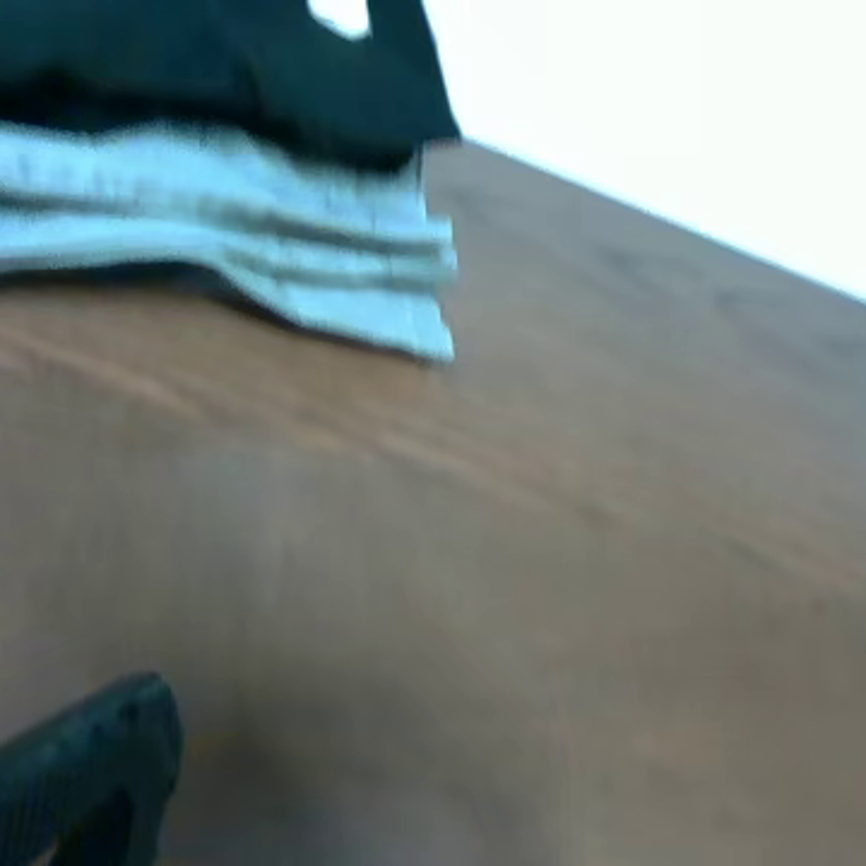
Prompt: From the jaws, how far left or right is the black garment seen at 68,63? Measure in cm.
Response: 16.6 centimeters to the left, approximately.

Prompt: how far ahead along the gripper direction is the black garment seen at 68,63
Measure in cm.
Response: Around 22.4 centimeters to go.

